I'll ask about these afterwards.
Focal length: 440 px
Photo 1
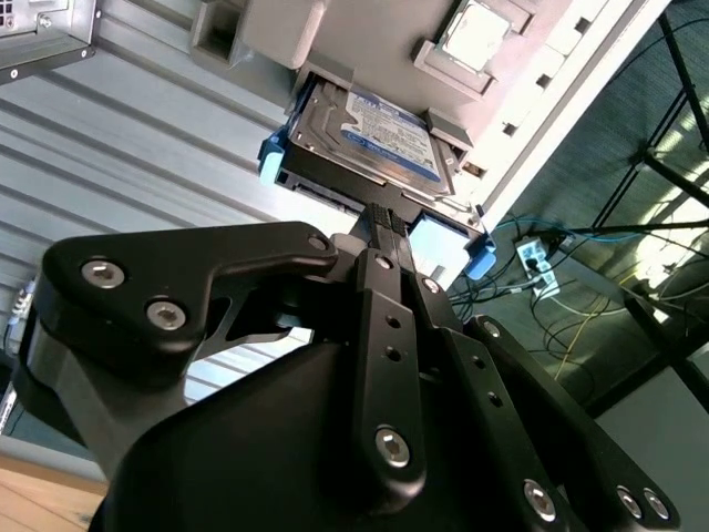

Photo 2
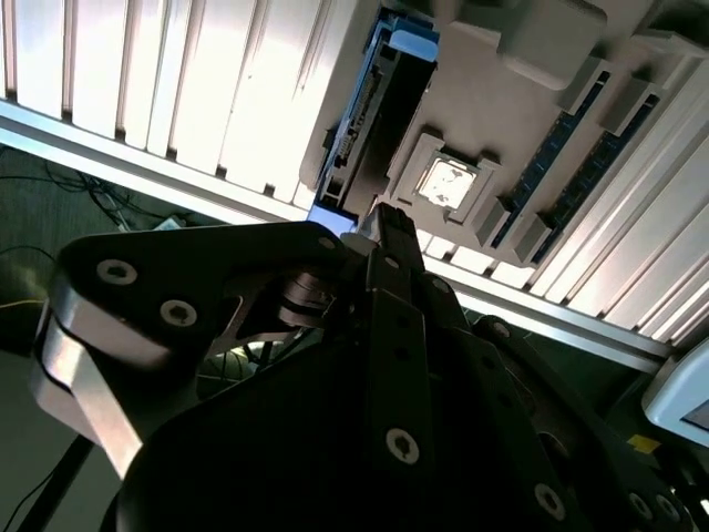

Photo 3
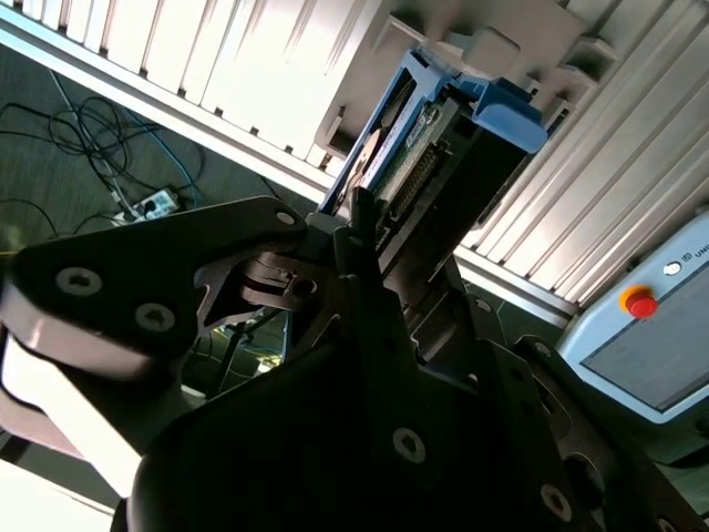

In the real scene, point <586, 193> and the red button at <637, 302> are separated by 0.4 feet, point to point.
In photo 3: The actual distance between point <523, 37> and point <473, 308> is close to 1.2 feet.
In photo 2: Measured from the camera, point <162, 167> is 1.1 feet away.
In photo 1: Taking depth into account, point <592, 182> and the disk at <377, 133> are 3.9 feet apart.
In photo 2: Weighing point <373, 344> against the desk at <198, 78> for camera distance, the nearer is point <373, 344>.
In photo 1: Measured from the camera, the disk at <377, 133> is 0.8 feet away.
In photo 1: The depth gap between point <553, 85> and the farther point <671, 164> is 2.9 feet.
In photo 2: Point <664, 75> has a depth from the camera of 0.9 feet.
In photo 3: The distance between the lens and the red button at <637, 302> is 1.6 feet.
